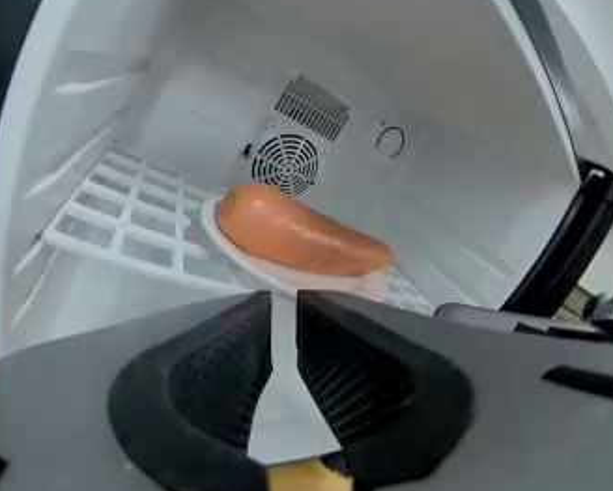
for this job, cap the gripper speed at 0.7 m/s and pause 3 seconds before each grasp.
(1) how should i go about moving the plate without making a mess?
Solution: keep it level and move it slowly so whatever's on it doesn't roll off.
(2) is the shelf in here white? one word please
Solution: yes
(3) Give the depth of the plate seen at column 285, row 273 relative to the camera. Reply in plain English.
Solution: That's 19.4cm.
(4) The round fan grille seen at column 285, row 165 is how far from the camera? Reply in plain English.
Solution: Maybe 30.4cm.
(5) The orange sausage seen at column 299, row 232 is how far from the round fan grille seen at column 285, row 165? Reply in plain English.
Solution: Close to 14.2cm.
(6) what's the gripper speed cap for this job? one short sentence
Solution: the gripper speed is capped at 0.7 m/s.
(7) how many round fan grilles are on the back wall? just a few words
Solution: one round grille
